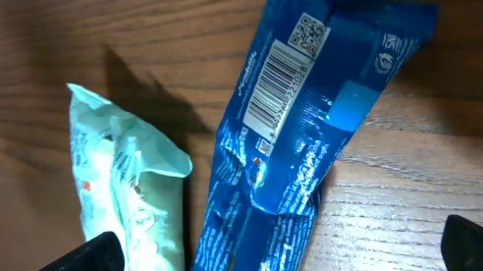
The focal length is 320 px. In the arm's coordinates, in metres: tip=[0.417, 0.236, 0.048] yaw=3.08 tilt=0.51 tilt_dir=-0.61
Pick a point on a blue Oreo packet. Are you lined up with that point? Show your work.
Blue Oreo packet: pixel (338, 38)
Going straight down, the gripper lands at: (312, 208)
Error right in the image ~ 0.010 m
Error up in the image ~ 0.064 m
Image right, in the arm's axes = (cos(yaw), sin(yaw)) = (cos(3.08), sin(3.08)) = (-0.998, 0.062)
Image up, in the arm's axes = (-sin(yaw), cos(yaw)) = (-0.062, -0.998)
Move = error right * image right + error up * image up = 0.010 * (-0.998, 0.062) + 0.064 * (-0.062, -0.998) = (-0.014, -0.063) m
Goal = tip + move = (0.417, 0.236) + (-0.014, -0.063) = (0.403, 0.173) m
Distance to move = sqrt((-0.014)**2 + (-0.063)**2) = 0.065 m
Lined up (within 0.02 m)? 0.065 >= 0.02, so no
